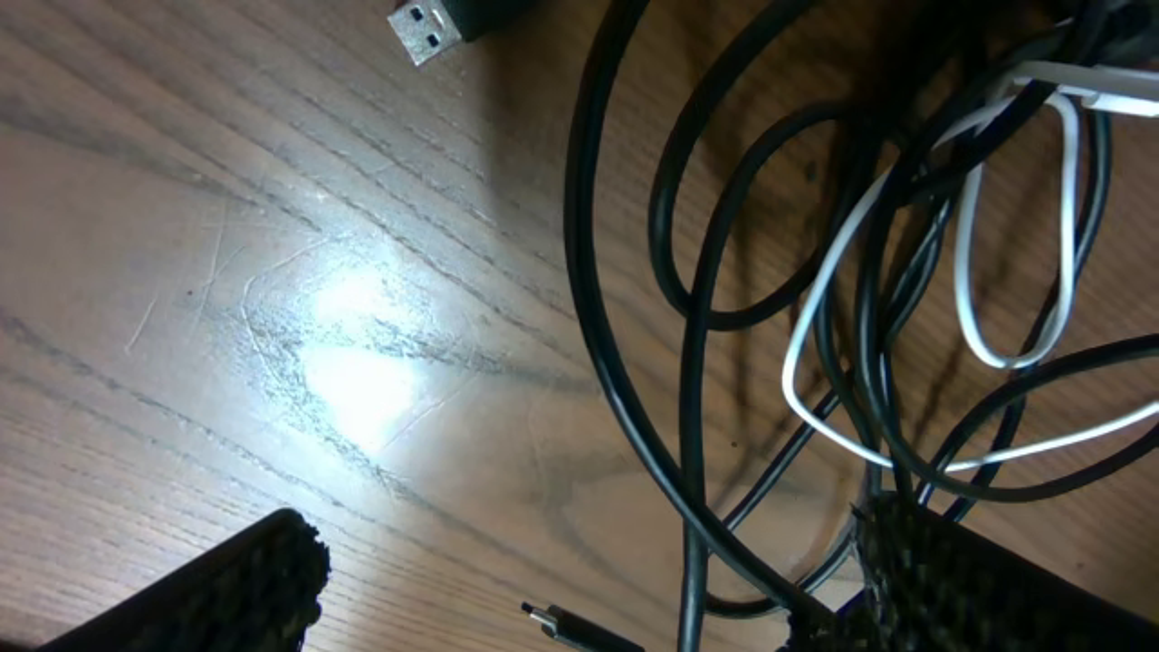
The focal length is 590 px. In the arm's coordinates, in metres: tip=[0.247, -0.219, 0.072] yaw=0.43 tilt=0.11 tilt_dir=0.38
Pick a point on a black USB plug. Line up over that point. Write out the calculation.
Black USB plug: pixel (440, 35)
Where the gripper would land: (549, 316)
Error right in the picture: about -0.024 m
Error up in the picture: about 0.073 m
Picture right, in the arm's axes = (cos(yaw), sin(yaw)) = (cos(0.43), sin(0.43)) = (0.909, 0.417)
Picture up, in the arm's axes = (-sin(yaw), cos(yaw)) = (-0.417, 0.909)
Move = error right * picture right + error up * picture up = -0.024 * (0.909, 0.417) + 0.073 * (-0.417, 0.909) = (-0.052, 0.056) m
Goal = tip + move = (0.247, -0.219) + (-0.052, 0.056) = (0.195, -0.163) m
Distance to move = sqrt((-0.052)^2 + 0.056^2) = 0.076 m
Lined up before moving (within 0.02 m)? 0.076 >= 0.02, so no
